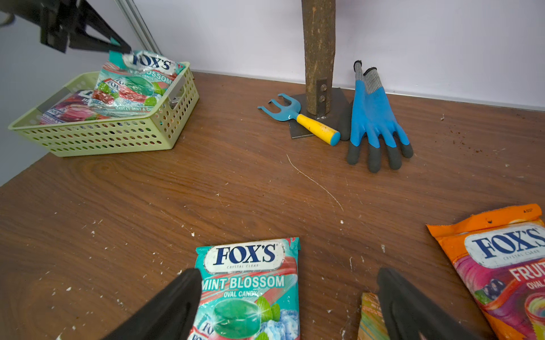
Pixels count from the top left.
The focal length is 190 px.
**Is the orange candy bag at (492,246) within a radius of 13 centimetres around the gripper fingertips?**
No.

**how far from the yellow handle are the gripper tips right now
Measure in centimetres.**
29.2

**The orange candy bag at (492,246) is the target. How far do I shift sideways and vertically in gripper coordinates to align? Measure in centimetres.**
24.2 right / 8.2 down

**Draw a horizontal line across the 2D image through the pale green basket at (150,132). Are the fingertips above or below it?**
Below.

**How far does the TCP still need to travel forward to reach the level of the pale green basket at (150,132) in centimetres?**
29.9

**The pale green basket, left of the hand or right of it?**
left

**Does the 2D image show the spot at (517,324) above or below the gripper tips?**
Below.

